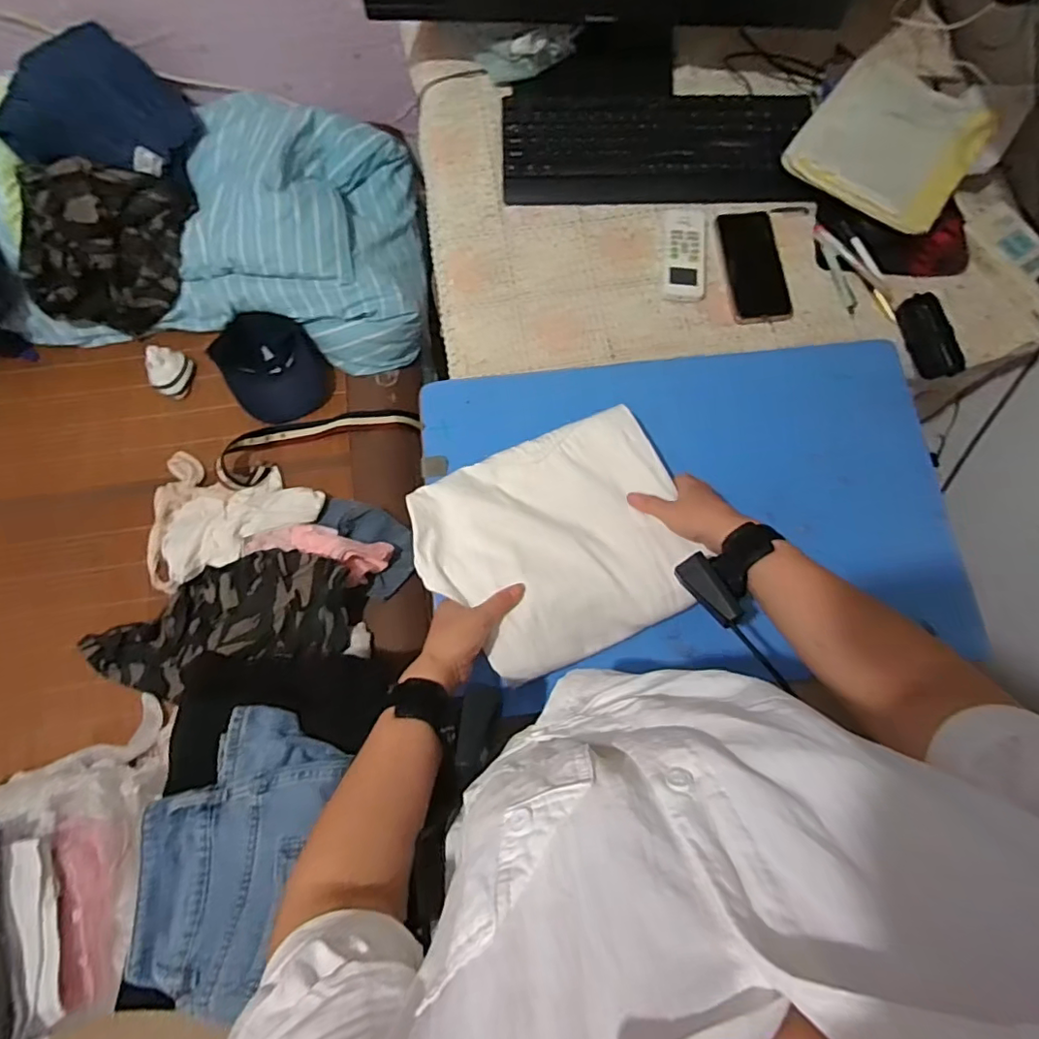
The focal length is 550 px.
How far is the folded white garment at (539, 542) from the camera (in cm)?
58.1
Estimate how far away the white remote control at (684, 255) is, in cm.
73.9
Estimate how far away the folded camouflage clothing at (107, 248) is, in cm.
97.8
